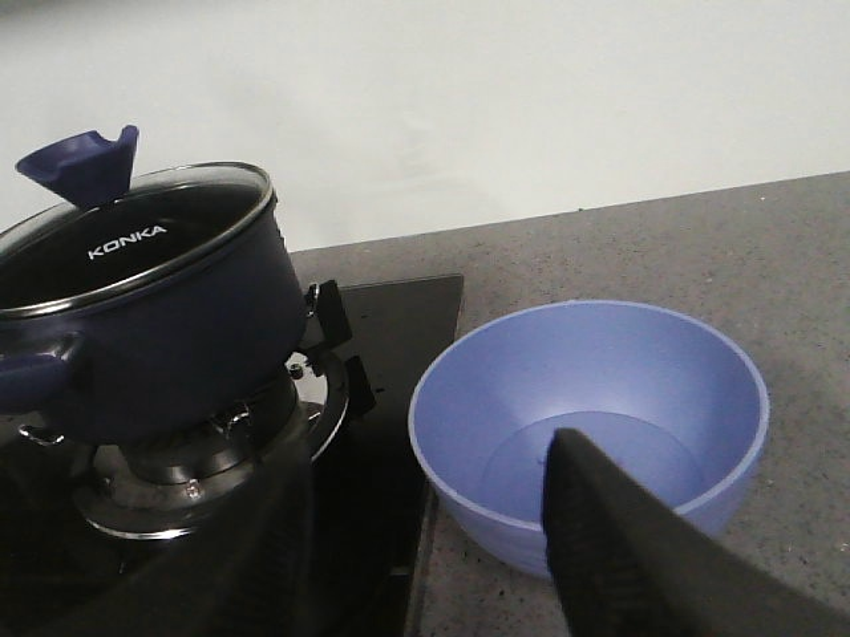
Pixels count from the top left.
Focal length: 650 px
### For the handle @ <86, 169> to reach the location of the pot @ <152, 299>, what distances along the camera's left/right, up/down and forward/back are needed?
52 millimeters right / 68 millimeters down / 43 millimeters back

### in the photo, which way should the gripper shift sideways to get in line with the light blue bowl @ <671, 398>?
right

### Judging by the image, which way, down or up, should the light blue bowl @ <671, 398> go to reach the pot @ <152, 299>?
up

